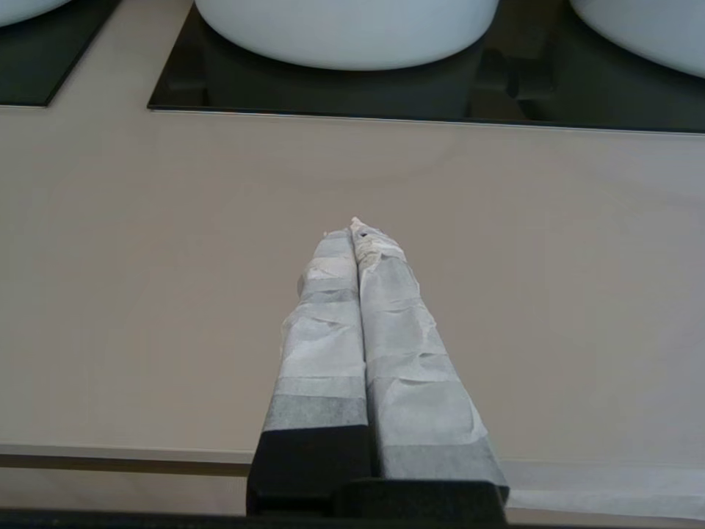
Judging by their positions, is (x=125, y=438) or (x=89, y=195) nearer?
(x=125, y=438)

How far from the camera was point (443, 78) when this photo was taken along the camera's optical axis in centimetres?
41.6

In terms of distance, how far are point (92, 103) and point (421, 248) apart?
292mm

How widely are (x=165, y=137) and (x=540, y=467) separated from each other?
12.78 inches

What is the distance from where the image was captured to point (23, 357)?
0.775 feet

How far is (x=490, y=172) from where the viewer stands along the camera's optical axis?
1.144ft

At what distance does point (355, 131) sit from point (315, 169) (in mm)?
54

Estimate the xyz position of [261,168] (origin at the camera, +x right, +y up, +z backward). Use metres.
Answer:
(-0.066, 0.069, -0.335)

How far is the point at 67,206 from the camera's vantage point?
30.2 cm

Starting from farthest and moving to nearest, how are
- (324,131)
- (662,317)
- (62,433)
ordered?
(324,131) > (662,317) > (62,433)

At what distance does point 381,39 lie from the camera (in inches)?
15.26

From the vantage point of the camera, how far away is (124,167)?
12.91 inches

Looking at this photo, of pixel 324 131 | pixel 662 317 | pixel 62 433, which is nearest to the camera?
pixel 62 433

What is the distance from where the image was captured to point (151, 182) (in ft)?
1.051

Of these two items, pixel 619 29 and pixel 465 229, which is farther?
pixel 619 29

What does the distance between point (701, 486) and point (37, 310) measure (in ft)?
1.137

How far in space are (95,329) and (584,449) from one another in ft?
0.845

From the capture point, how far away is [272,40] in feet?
1.300

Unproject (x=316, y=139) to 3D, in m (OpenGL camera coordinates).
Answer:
(-0.028, 0.095, -0.358)

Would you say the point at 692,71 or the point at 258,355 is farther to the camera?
the point at 692,71

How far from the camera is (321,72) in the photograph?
41.1 centimetres

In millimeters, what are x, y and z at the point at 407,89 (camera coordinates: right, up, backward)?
(45, 148, -403)

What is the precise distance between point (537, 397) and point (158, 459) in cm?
18.8
